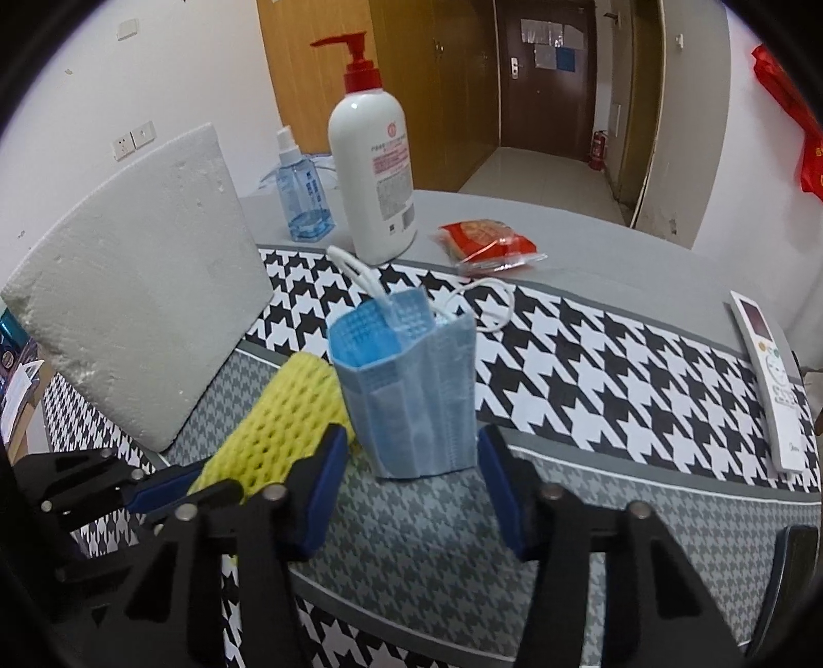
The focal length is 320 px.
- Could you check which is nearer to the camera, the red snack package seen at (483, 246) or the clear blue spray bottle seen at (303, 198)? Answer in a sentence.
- The nearer one is the red snack package.
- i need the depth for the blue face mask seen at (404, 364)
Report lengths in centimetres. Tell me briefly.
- Roughly 8.6 centimetres from the viewpoint.
